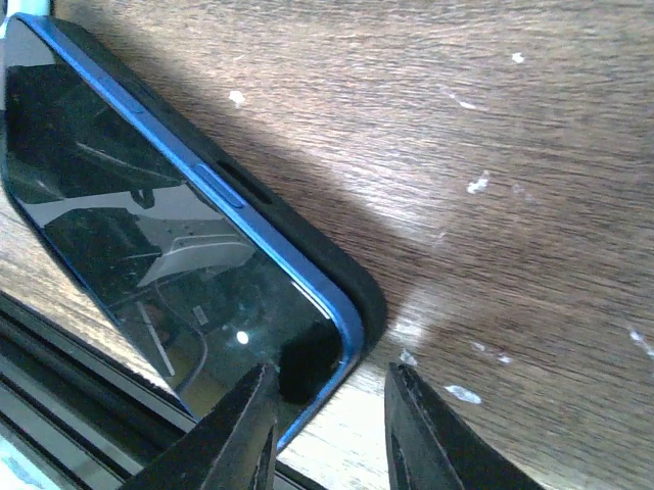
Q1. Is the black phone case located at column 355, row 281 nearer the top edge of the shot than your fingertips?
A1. yes

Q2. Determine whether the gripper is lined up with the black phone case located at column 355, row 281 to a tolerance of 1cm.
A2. no

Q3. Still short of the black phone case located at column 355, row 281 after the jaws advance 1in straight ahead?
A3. no

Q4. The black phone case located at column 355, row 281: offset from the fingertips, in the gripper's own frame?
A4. 0.6cm to the right, 2.3cm up, 1.2cm forward

